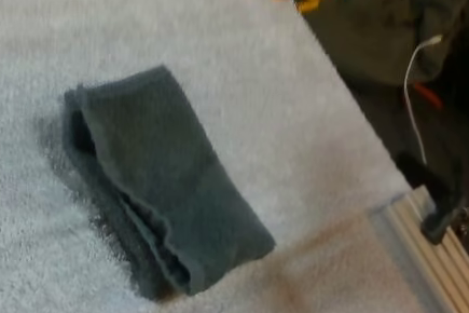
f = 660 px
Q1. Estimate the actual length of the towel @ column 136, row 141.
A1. About 0.15 metres.

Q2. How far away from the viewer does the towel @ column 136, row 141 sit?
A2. About 0.43 metres.

